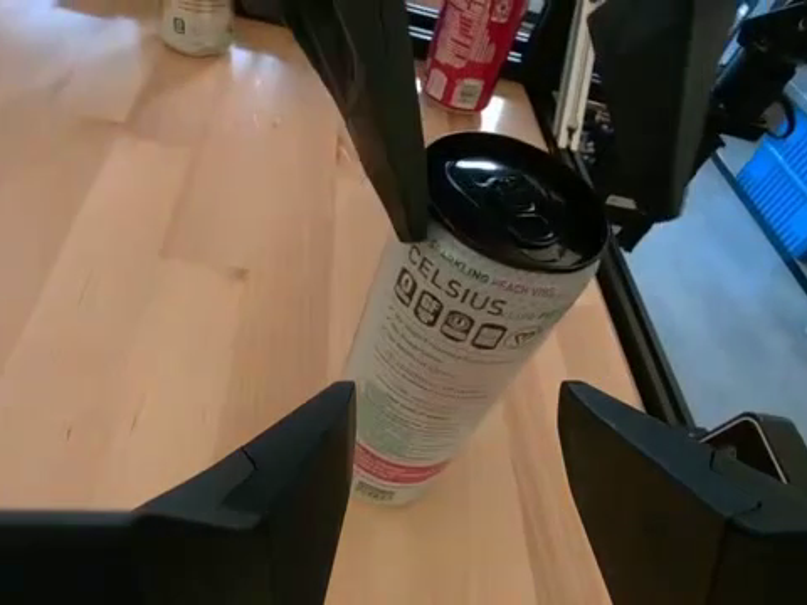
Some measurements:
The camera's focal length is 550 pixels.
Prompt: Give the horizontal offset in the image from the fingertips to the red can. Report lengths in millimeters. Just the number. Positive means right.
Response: 43

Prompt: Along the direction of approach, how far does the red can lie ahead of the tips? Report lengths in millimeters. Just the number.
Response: 365

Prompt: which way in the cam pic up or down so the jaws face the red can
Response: up

